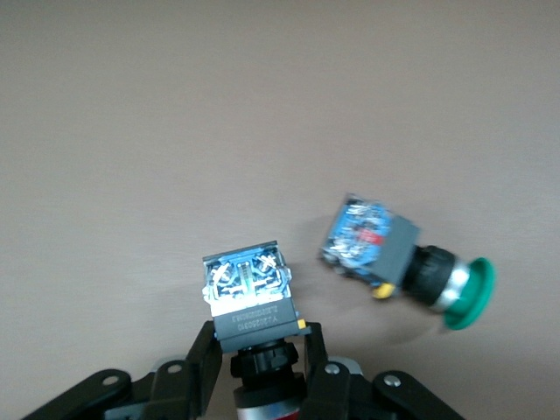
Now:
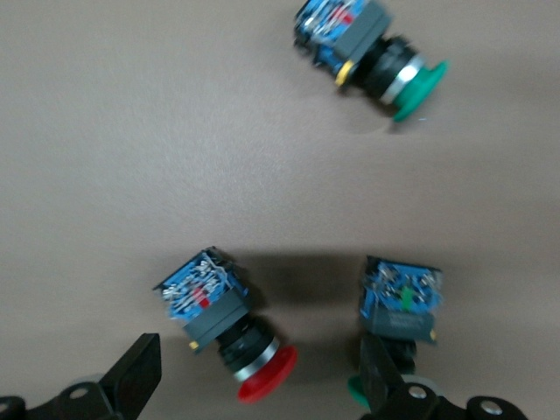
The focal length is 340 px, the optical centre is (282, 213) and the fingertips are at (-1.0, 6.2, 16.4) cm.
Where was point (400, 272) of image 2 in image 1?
out of view
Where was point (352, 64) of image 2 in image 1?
[393, 285]
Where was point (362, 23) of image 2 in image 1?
[393, 242]
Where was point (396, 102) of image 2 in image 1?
[454, 309]
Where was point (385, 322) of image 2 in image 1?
out of view
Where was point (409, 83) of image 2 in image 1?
[464, 287]
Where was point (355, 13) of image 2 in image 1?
[384, 233]
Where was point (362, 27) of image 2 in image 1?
[395, 246]
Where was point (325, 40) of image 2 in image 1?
[357, 264]
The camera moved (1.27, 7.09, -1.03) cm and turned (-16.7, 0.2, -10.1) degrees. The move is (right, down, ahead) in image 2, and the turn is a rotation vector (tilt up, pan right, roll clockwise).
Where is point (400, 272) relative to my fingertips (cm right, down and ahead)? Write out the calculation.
Same point in image 1: out of view, so can't triangulate
Depth by eye ≈ 18.3 cm
Right of the camera = (x - centre x) * depth / focal length = (400 - 282) * 18.3 / 340 = 6.4 cm
Down from the camera = (y - centre y) * depth / focal length = (272 - 213) * 18.3 / 340 = 3.2 cm
Offset = (right, down, depth) - fingertips = (6.4, 3.2, 18.3) - (-1.0, 6.2, 16.4) = (7.4, -3.0, 1.9) cm
Between the fingers? no
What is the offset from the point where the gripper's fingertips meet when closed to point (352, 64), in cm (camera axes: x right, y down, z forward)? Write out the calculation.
Same point in image 1: (393, 285)
Lens distortion: small
Corrected for the turn = (393, 285) rotated by (16.7, -0.2, 10.1) degrees = (383, 203)
Disparity in y = 203 - 64 = 139 px
Pixels from centre = 203 - 213 = -10 px
Depth = (focal length * move down - pixels from centre * move ahead) / disparity = (340 * 7.09 - (-10) * (-1.03)) / 139 = (2410.6 - 10.3) / 139 = 2400.3 / 139 = 17.3 cm
Right of the camera = (x - centre x) * depth / focal length = (352 - 282) * 17.3 / 340 = 3.6 cm
Down from the camera = (y - centre y) * depth / focal length = (64 - 213) * 17.3 / 340 = -7.6 cm
Offset = (right, down, depth) - fingertips = (3.6, -7.6, 17.3) - (-1.0, 6.2, 16.4) = (4.6, -13.8, 0.9) cm
Between the fingers? no
